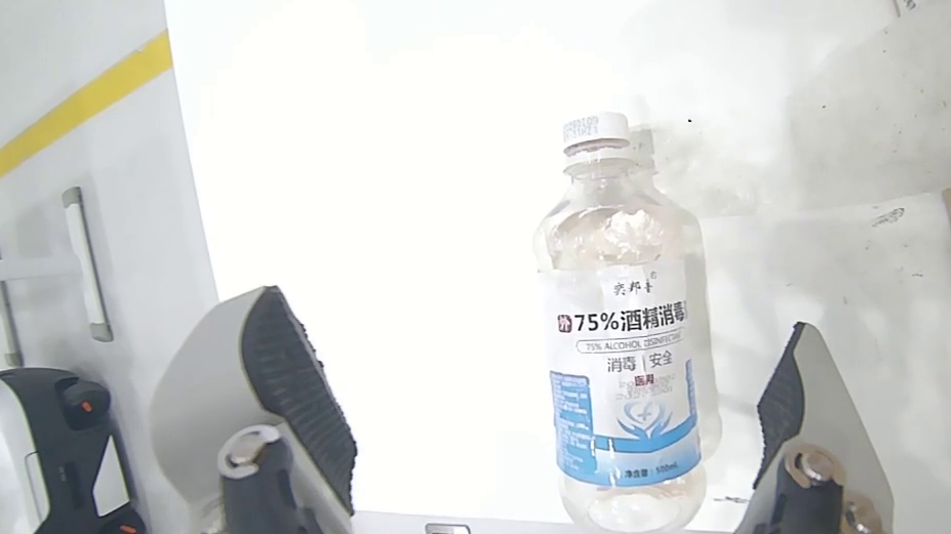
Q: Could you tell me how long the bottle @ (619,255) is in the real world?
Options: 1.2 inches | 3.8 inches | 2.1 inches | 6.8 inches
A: 6.8 inches
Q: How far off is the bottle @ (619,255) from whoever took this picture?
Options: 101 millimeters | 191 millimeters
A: 191 millimeters
